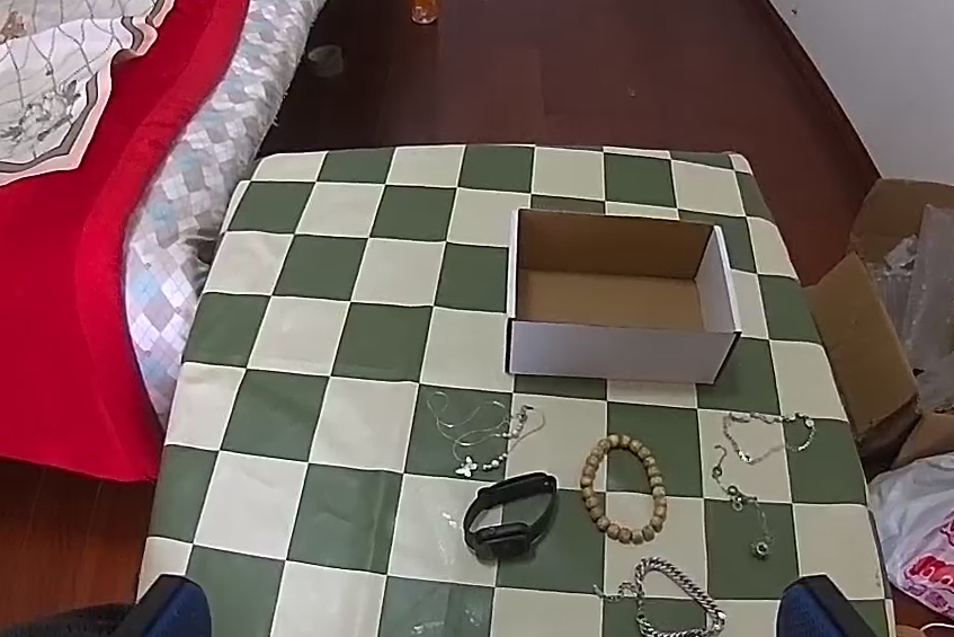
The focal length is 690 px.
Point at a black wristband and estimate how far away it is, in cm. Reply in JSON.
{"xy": [499, 541], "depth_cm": 46.8}
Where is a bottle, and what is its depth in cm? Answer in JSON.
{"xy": [425, 2], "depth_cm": 171.5}
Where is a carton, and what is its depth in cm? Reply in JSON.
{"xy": [875, 379], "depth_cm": 92.8}
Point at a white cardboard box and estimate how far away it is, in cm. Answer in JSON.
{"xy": [612, 298], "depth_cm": 61.4}
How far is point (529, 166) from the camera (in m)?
0.72
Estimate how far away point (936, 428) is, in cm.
85.0
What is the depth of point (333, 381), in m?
0.56
